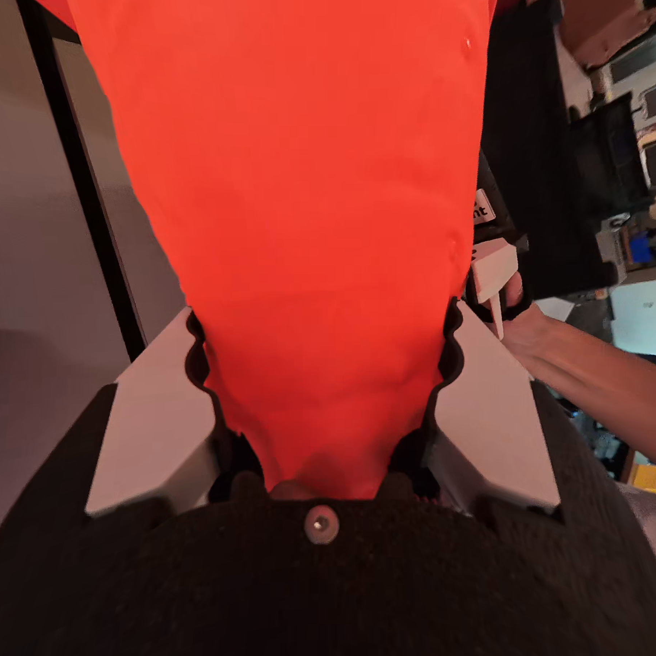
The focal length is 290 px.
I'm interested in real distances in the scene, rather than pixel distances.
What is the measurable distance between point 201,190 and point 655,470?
7.769 ft

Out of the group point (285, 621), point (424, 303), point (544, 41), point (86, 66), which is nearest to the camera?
point (285, 621)

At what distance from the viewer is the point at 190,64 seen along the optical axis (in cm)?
6.9

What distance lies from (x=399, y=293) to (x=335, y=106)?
0.06 m

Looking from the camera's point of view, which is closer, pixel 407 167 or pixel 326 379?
pixel 407 167

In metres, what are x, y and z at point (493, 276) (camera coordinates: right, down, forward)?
(0.088, -0.027, 0.154)

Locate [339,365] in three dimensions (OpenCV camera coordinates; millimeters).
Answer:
(4, 14, 106)

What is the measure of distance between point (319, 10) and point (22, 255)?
368 millimetres

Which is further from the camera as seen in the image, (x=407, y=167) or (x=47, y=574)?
(x=407, y=167)

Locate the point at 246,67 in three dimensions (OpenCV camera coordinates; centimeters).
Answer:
(-2.0, -6.2, 6.9)

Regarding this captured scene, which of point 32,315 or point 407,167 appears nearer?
point 407,167

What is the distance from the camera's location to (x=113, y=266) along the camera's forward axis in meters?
0.33

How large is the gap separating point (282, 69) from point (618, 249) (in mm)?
2448

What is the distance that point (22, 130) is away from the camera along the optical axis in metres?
0.29

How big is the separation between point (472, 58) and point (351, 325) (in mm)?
84

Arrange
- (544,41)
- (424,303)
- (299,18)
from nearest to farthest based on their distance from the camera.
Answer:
(299,18)
(424,303)
(544,41)

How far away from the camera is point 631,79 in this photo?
12.514ft

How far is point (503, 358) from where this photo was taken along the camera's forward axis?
93mm

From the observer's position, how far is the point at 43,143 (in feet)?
0.99

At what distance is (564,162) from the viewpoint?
1.453 ft

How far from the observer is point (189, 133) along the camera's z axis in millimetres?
75

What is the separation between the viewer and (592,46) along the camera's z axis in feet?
4.93
